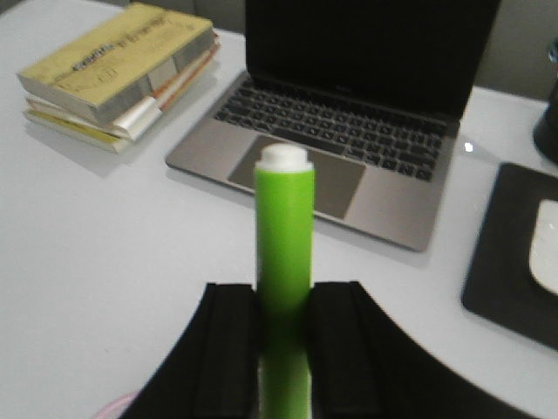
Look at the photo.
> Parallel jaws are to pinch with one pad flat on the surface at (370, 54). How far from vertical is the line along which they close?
approximately 83 deg
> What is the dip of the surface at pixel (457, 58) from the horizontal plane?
approximately 82 deg
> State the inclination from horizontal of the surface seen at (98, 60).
approximately 3 deg
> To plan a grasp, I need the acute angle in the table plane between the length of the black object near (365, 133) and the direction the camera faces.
approximately 65 deg
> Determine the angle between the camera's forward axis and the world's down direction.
approximately 40 deg
